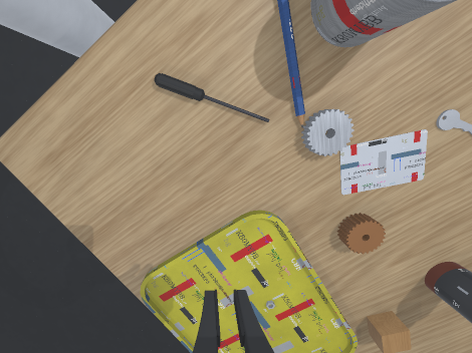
Could you work out how far sideways the hand must move to line up with the key? Roughly is fine. Tell me briefly. About 242 millimeters right.
What would it take, sideways and vertically, for the arm to point at the pencil? Roughly is fine. Reply in plain English. Needs 67 millimeters right and 139 millimeters up to point at the pencil.
Must the end effector translate rightward to align with the card? Yes
I need the offset from my fingertips to the screwdriver along my own left/right, up/down and forward/back axes. Roughly is fine. Tell me briefly. Should be 19 millimeters left, 101 millimeters up and 164 millimeters forward.
how much sideways and how much vertical for the gripper to target the gear at (333, 134)
Roughly is fine. Answer in a sentence. Translate 117 millimeters right and 63 millimeters up.
What's the remaining forward stroke to the key? Roughly is fine. Tell me briefly. 165 millimeters from the fingertips.
From the fingertips, how far forward (along the gripper axis) is the card? Roughly is fine. Tell me briefly. About 168 millimeters.
How far ahead of the fingertips, along the gripper's axis, is the gear at (361, 233)? Roughly is fine. Tell me briefly. 147 millimeters ahead.
